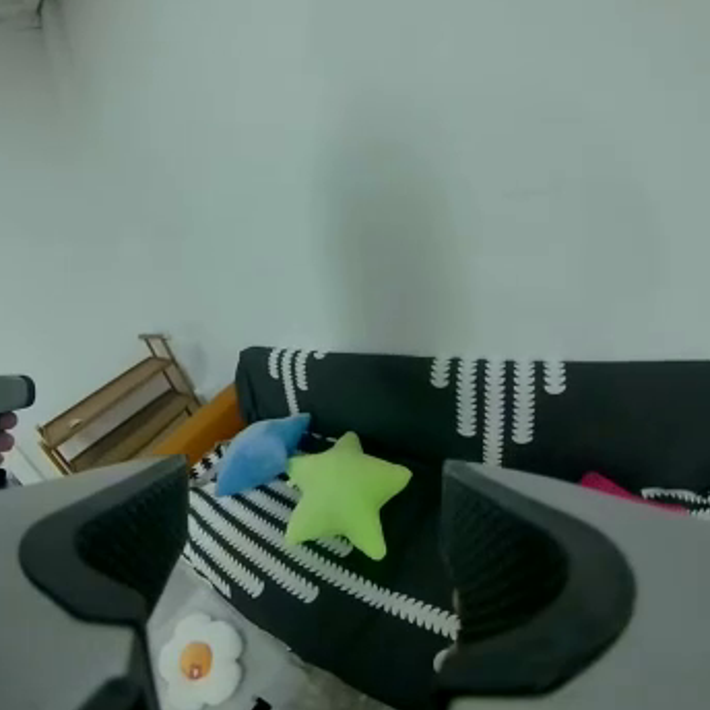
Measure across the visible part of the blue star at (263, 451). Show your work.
True size ≈ 30.0 cm
Endpoints: (217, 475), (306, 430)
Apparent size = sqrt((306 - 217)^2 + (475 - 430)^2) = 100 px
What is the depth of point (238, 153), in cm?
82.3
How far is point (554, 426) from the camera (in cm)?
55.7
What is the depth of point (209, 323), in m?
1.346
